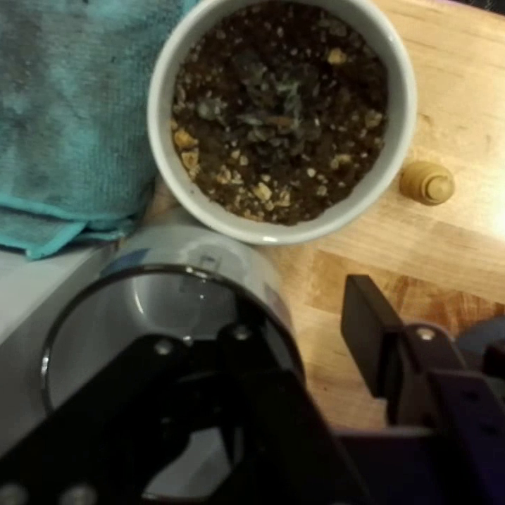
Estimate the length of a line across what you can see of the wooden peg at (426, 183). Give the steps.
True size ≈ 1.5 cm
Opposite edges: (421, 202), (432, 163)
Size in the image = √((432 − 421)² + (202 − 163)²) = 41 px
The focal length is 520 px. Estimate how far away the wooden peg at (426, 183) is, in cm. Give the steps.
Distance from the camera = focal length × true size / size in the image = 520 × 1.5 / 41 = 19.0 cm
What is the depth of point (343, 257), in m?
0.216
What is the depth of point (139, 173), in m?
0.196
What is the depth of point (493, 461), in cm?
7.7
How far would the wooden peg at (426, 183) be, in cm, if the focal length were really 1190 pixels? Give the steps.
Distance from the camera = focal length × true size / size in the image = 1190 × 1.5 / 41 = 43.5 cm
